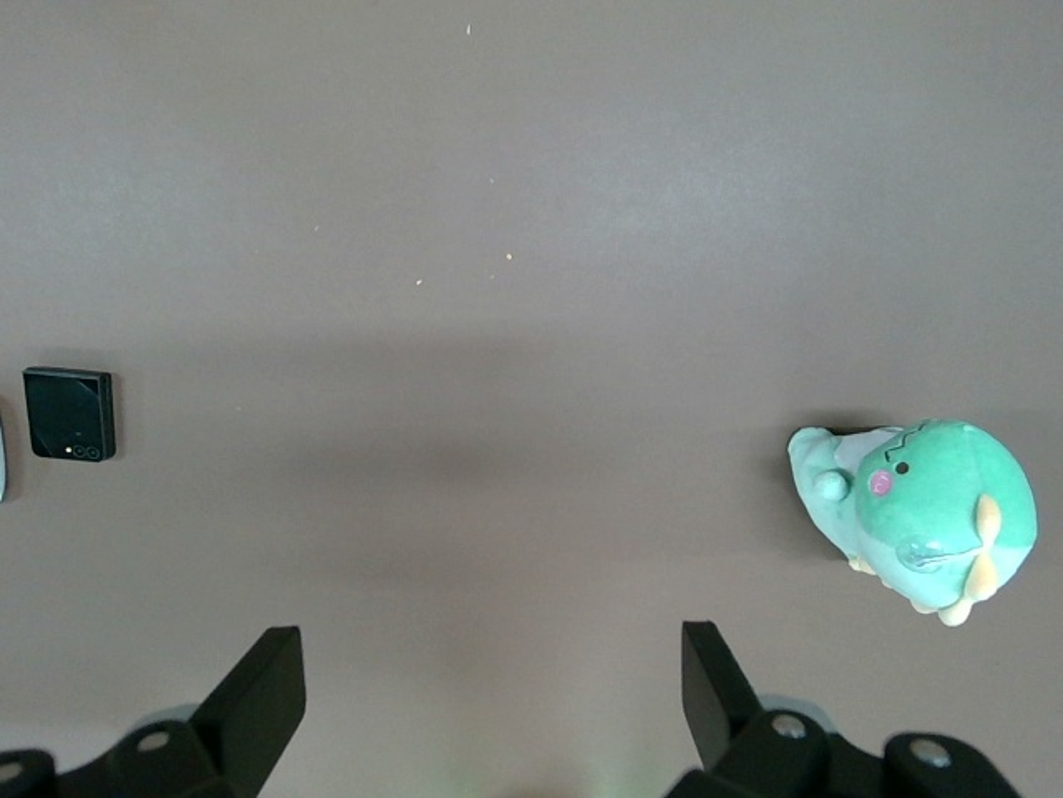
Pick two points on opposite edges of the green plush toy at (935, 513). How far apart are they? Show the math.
True size ≈ 14.2 cm
Endpoints: (856, 434), (1004, 582)
Size in pixels = √((1004 - 856)² + (582 - 434)²) = 209 px
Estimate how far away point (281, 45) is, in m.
0.520
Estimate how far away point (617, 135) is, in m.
0.520
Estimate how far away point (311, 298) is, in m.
0.563
